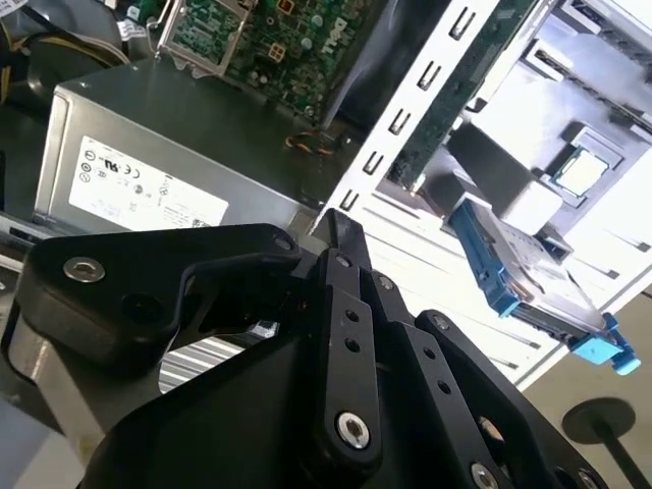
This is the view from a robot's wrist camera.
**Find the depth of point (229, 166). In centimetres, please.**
Point (229, 166) sits about 21 centimetres away.

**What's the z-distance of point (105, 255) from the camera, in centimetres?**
I'd say 8 centimetres.

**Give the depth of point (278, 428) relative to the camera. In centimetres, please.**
Depth: 6 centimetres.

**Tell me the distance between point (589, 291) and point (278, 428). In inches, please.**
Looks like 19 inches.

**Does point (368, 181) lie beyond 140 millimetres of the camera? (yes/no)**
Yes.

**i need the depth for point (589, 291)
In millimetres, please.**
Point (589, 291) sits about 444 millimetres away.

